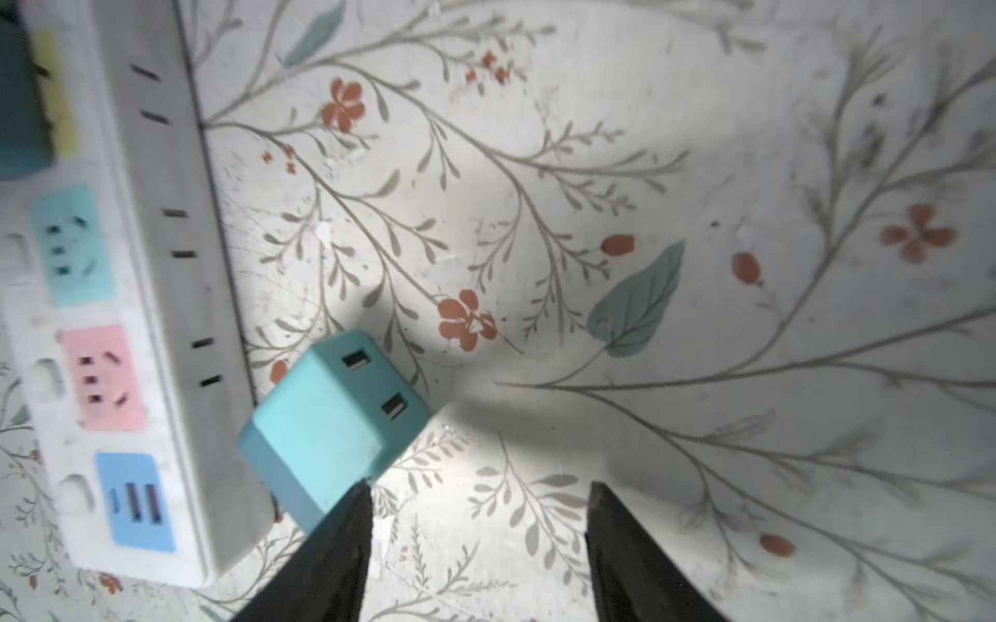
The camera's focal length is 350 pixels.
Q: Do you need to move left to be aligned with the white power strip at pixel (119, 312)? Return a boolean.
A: true
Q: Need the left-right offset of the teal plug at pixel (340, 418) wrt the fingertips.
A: I need to move sideways to line up with the teal plug at pixel (340, 418), and the move is 3.8 centimetres left.
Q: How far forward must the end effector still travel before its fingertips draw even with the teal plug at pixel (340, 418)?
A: Along where the gripper points, the separation between its tips and the teal plug at pixel (340, 418) is 1.3 centimetres.
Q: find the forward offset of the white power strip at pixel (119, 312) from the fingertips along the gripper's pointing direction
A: To be level with the white power strip at pixel (119, 312), the gripper must still advance 3.7 centimetres.
